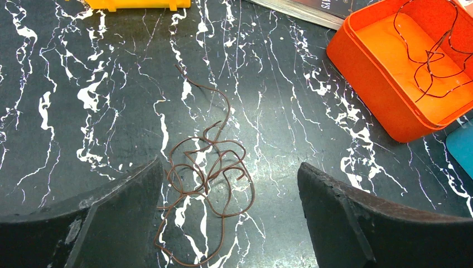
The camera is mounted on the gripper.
<question>The orange tray at (367, 52): how far in front of the fingers, along the direction the hand points?</question>
<answer>around 19 centimetres</answer>
<question>Quick one: lateral offset from the jaws to the book at (324, 12)?</question>
<answer>right: 15 centimetres</answer>
<question>Gripper needs to go left or right to reach the orange tray at (367, 52)?</question>
<answer>right</answer>
<question>Determine the axial distance between the fingertips and the book at (324, 12).</question>
<answer>around 31 centimetres</answer>
